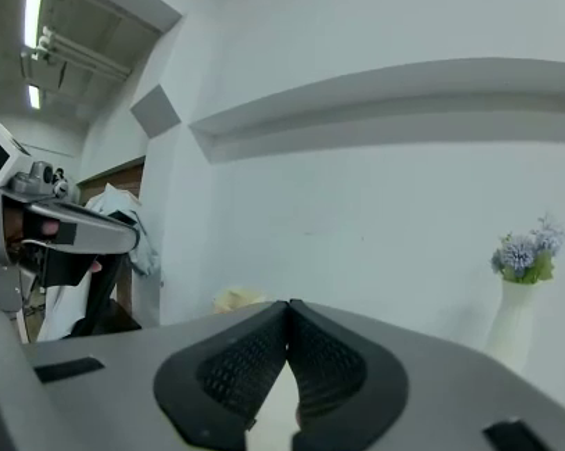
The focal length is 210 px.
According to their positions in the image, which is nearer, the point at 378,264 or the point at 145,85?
the point at 378,264

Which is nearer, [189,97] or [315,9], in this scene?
[315,9]

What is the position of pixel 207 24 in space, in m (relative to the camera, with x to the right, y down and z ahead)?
(-0.434, -1.085, 0.814)

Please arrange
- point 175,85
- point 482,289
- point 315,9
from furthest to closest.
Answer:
point 175,85
point 315,9
point 482,289

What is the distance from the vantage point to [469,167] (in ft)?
1.387

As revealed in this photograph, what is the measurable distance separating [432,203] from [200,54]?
3.962 feet

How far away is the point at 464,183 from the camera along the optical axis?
434 millimetres

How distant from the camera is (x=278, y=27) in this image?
606 millimetres

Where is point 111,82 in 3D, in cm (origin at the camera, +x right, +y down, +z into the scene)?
(-285.4, -222.7, 242.6)

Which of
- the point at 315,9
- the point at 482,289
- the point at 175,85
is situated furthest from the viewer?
the point at 175,85

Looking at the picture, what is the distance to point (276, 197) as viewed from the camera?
76.6 centimetres

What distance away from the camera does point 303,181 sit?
27.79 inches

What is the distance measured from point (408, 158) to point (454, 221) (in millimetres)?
214

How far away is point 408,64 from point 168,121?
1.019 meters

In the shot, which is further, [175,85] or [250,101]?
[175,85]

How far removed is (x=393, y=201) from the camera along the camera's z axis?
21.35 inches

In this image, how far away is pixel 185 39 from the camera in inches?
29.53

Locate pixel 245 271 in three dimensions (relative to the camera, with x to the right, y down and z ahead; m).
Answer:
(-0.150, 0.185, 0.839)

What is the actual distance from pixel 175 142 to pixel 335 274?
34.27 inches

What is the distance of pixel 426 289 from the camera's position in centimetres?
48.6

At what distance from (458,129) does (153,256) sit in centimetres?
107.2

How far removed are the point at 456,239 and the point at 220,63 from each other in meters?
1.136

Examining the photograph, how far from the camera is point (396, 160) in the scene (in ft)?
1.759
